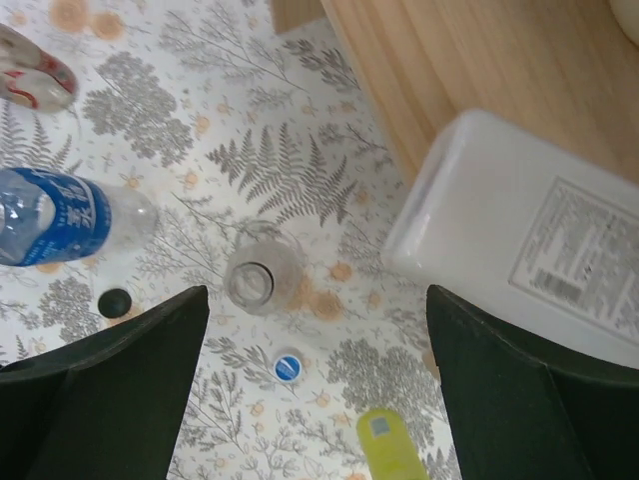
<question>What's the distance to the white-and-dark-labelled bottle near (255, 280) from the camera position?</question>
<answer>Looks like 26.5 cm.</answer>
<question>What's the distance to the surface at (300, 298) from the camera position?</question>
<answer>Looks like 41.0 cm.</answer>
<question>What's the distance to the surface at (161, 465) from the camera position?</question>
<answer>Looks like 10.7 cm.</answer>
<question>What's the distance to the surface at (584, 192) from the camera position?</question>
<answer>Looks like 15.6 cm.</answer>
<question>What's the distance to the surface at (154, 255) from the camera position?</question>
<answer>Looks like 40.5 cm.</answer>
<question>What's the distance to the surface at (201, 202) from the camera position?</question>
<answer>Looks like 40.7 cm.</answer>
